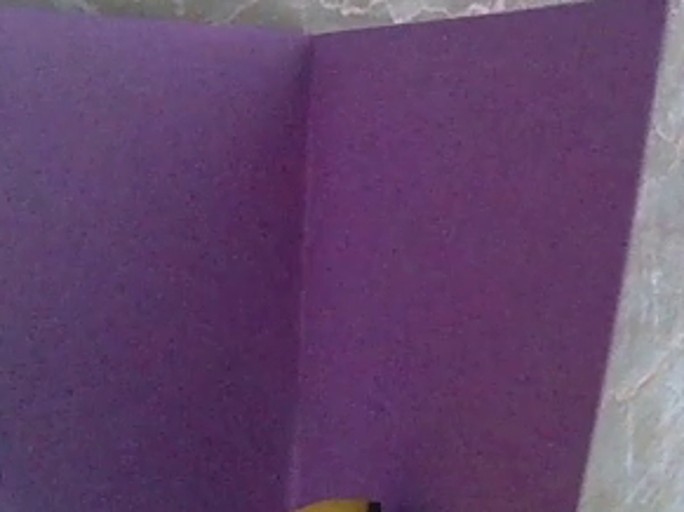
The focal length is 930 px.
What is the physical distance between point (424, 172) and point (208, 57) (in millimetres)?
42

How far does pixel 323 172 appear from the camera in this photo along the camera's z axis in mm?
122

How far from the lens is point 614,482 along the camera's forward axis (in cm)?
26.7

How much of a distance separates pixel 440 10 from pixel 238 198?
57 mm

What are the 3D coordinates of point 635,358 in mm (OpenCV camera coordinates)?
(84, 29, 259)

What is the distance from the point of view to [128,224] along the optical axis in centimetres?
11.1

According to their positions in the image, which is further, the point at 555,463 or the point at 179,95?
the point at 179,95

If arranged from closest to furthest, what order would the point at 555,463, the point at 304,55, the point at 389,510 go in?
the point at 555,463 → the point at 389,510 → the point at 304,55

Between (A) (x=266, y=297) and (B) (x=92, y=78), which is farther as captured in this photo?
(A) (x=266, y=297)

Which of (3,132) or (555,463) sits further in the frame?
(3,132)

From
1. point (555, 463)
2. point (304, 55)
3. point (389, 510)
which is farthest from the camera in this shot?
point (304, 55)

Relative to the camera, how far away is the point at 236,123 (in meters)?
0.120

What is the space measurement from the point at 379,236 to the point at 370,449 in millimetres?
23

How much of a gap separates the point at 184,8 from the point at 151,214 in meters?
0.026

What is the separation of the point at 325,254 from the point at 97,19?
0.131ft

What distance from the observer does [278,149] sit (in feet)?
0.413

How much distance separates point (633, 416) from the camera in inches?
10.57

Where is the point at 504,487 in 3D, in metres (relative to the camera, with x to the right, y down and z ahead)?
(0.012, 0.017, 0.067)

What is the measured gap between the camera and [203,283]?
0.121m

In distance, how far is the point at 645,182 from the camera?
241mm

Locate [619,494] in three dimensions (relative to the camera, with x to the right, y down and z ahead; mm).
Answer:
(83, 71, 272)

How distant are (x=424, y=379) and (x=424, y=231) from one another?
0.045 ft

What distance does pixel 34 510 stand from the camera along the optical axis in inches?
4.33
